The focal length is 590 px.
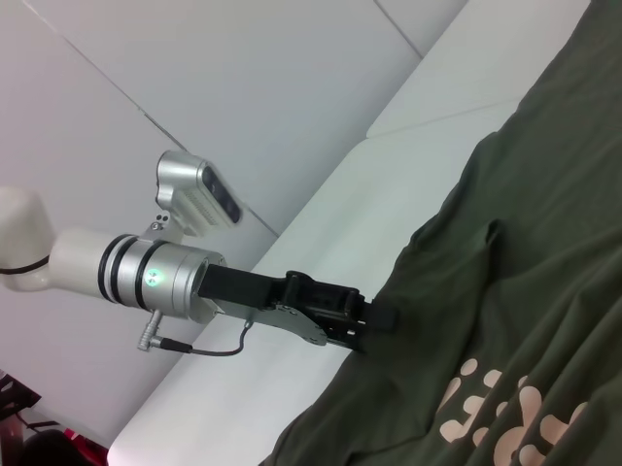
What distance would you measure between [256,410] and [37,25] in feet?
2.10

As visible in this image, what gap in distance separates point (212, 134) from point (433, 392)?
695mm

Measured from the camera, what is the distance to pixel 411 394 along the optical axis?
0.40m

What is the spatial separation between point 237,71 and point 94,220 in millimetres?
333

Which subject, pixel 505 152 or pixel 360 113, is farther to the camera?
pixel 360 113

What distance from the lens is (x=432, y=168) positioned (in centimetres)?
67.4

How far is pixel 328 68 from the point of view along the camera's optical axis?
1033mm

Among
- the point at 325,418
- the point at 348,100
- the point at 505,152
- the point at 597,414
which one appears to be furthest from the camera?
the point at 348,100

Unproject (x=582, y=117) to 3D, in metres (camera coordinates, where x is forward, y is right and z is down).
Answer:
(0.495, 0.222, -0.098)

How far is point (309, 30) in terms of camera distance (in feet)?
3.32

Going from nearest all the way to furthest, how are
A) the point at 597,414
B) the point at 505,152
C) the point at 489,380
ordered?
1. the point at 597,414
2. the point at 489,380
3. the point at 505,152

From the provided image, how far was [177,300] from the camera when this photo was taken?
0.47 m

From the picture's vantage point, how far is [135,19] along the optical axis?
0.90 m

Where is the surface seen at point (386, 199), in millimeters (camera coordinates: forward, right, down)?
(719, 86, -44)

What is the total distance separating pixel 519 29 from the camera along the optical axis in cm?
77.8

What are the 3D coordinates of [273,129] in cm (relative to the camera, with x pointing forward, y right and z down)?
(101.4, -7.3, -18.3)

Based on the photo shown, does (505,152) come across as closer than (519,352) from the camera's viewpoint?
No

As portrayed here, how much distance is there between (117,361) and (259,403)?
1.401 feet

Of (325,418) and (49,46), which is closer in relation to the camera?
(325,418)

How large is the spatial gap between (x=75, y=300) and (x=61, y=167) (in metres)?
0.20

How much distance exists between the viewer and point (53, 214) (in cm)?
89.3

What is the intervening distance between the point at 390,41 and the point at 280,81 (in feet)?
0.73

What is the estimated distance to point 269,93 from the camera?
3.286 feet
